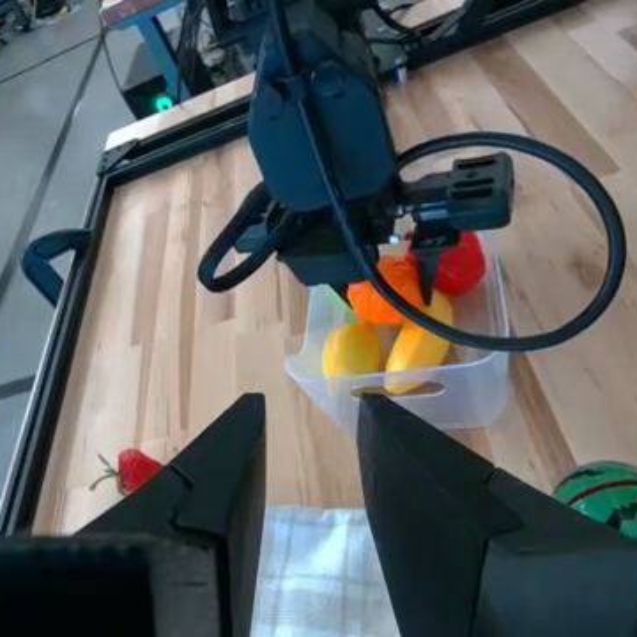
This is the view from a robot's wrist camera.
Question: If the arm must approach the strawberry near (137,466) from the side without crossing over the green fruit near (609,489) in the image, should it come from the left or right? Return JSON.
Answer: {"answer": "left"}

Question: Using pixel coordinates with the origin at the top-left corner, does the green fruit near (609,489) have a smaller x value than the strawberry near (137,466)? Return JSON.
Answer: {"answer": "no"}

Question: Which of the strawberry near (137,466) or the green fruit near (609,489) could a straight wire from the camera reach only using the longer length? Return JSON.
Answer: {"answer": "the strawberry"}

